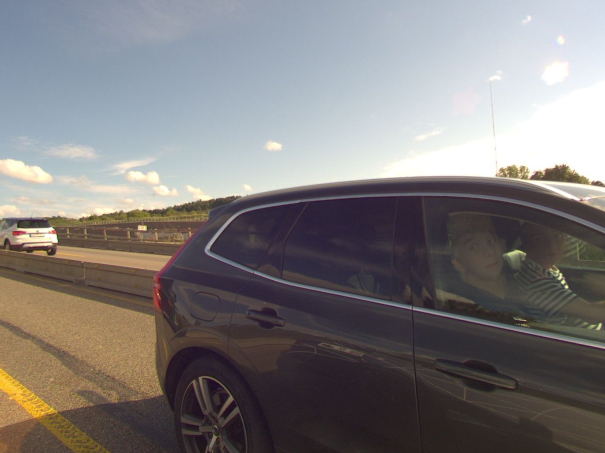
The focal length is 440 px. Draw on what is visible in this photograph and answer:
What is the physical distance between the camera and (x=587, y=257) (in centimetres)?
254

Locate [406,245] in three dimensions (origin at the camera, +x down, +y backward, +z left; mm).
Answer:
(105, -2645, -615)

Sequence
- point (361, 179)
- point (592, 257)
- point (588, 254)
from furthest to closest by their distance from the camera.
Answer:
point (588, 254) → point (592, 257) → point (361, 179)

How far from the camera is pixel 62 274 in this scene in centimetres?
1032

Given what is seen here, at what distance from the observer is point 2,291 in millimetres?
8803

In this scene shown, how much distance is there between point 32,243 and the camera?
15.2m

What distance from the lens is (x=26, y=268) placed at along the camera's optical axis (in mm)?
11905

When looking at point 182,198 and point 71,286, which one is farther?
point 71,286

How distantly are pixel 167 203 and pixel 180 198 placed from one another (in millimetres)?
134

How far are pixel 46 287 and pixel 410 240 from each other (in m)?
9.09

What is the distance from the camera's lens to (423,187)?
9.95ft

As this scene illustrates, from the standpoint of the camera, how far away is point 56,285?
30.9 ft

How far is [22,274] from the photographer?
11.7 meters

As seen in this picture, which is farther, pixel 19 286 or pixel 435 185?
pixel 19 286

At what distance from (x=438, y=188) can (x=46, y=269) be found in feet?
36.1

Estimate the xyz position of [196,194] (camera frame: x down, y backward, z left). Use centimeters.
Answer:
(-21, -289, 70)

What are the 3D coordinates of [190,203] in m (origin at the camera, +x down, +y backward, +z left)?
(-0.15, -2.84, 0.73)

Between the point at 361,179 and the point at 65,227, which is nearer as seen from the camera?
the point at 361,179

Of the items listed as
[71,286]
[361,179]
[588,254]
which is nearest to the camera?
[361,179]

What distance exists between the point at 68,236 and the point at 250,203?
16102 millimetres

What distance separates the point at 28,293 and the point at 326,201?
28.4ft

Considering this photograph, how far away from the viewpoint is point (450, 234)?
168cm

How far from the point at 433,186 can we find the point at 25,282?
10.4 m
